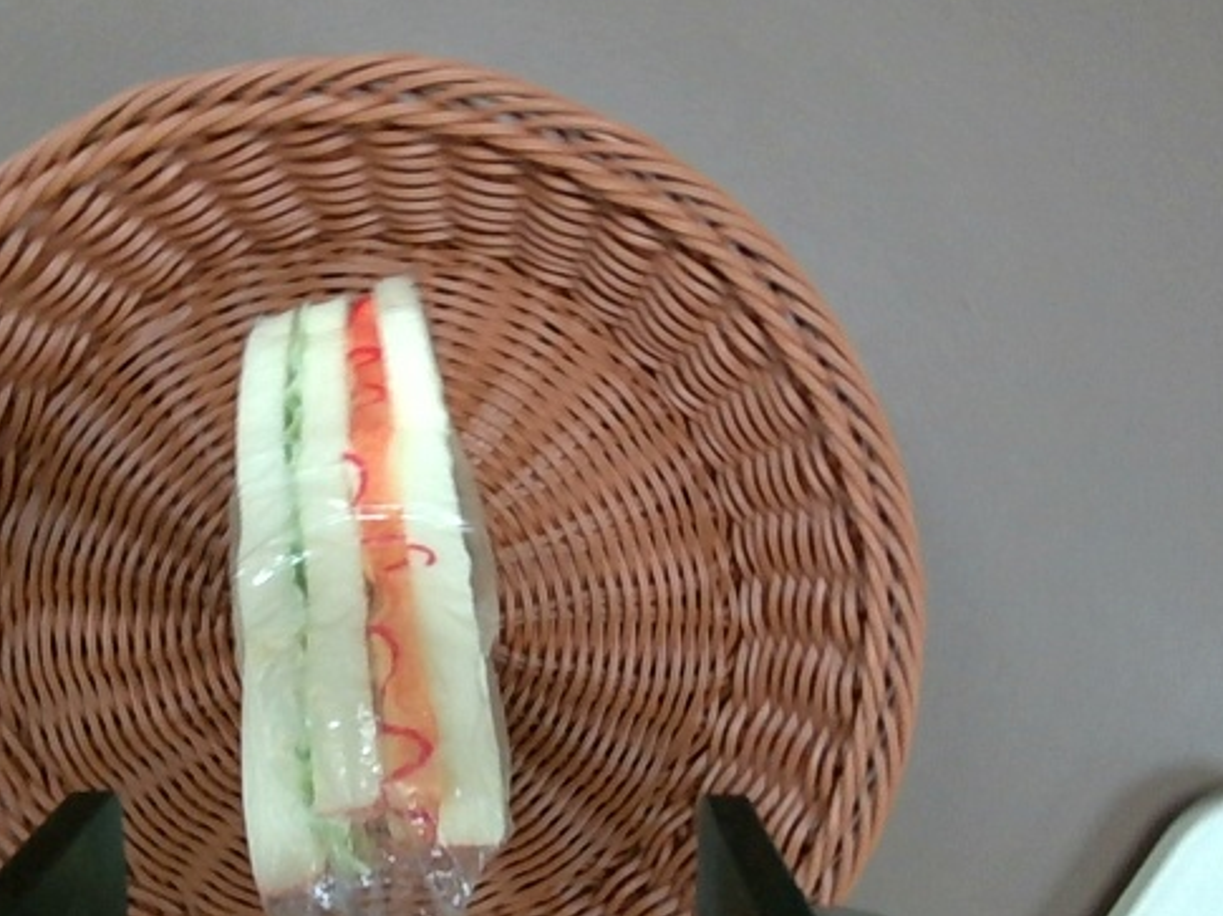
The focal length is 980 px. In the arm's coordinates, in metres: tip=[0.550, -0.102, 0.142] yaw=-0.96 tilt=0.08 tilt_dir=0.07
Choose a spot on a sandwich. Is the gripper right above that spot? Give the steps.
Sandwich: pixel (361, 611)
Going straight down, the gripper lands at: (420, 773)
Gap right in the image ~ -0.012 m
Gap up in the image ~ 0.026 m
Image right, in the arm's axes = (cos(yaw), sin(yaw)) = (cos(-0.96), sin(-0.96)) = (0.574, -0.819)
Image up, in the arm's axes = (-sin(yaw), cos(yaw)) = (0.819, 0.574)
Move = gap right * image right + gap up * image up = -0.012 * (0.574, -0.819) + 0.026 * (0.819, 0.574) = (0.014, 0.025) m
Target = tip + move = (0.550, -0.102) + (0.014, 0.025) = (0.564, -0.077) m
Length of the move = sqrt(0.014**2 + 0.025**2) = 0.029 m
Lined up (within 0.02 m)? 0.029 >= 0.02, so no
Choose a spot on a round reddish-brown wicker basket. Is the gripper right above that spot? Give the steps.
Round reddish-brown wicker basket: pixel (687, 384)
Going straight down, the gripper lands at: (420, 773)
Gap right in the image ~ 0.075 m
Gap up in the image ~ 0.072 m
Image right, in the arm's axes = (cos(yaw), sin(yaw)) = (cos(-0.96), sin(-0.96)) = (0.574, -0.819)
Image up, in the arm's axes = (-sin(yaw), cos(yaw)) = (0.819, 0.574)
Move = gap right * image right + gap up * image up = 0.075 * (0.574, -0.819) + 0.072 * (0.819, 0.574) = (0.102, -0.020) m
Target = tip + move = (0.550, -0.102) + (0.102, -0.020) = (0.652, -0.122) m
Length of the move = sqrt(0.102**2 + (-0.020)**2) = 0.104 m
Lined up (within 0.02 m)? 0.104 >= 0.02, so no
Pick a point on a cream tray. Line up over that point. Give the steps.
Cream tray: pixel (1221, 914)
Going straight down, the gripper lands at: (420, 773)
Gap right in the image ~ 0.263 m
Gap up in the image ~ -0.106 m
Image right, in the arm's axes = (cos(yaw), sin(yaw)) = (cos(-0.96), sin(-0.96)) = (0.574, -0.819)
Image up, in the arm's axes = (-sin(yaw), cos(yaw)) = (0.819, 0.574)
Move = gap right * image right + gap up * image up = 0.263 * (0.574, -0.819) + (-0.106) * (0.819, 0.574) = (0.064, -0.276) m
Target = tip + move = (0.550, -0.102) + (0.064, -0.276) = (0.614, -0.378) m
Length of the move = sqrt(0.064**2 + (-0.276)**2) = 0.283 m
Lined up to begin with (within 0.02 m)? 0.283 >= 0.02, so no
